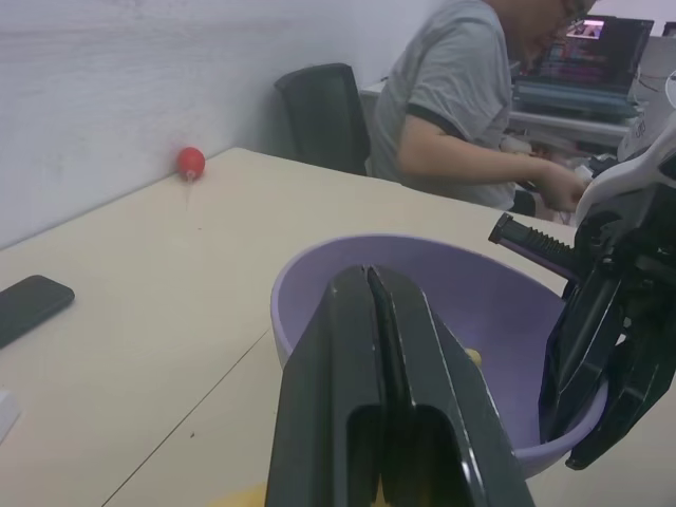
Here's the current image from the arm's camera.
[request] How much farther off is the person at (465,106) than the point at (285,380)? [mm]
[reply] The gap is 783 mm.
[request] How far away from the viewer does the point at (477,89) sit? [mm]
[reply] Roughly 850 mm from the viewpoint.
[request] Straight-line distance, the point at (641,171) to the point at (362,273)? [mm]
[reply] Straight line: 129 mm.
[request] Let me know the depth of the point at (362,273). [mm]
[reply] The depth is 83 mm.
[request] depth from camera for the point at (345,344)
[mm]
[reply] It's roughly 65 mm from the lens.
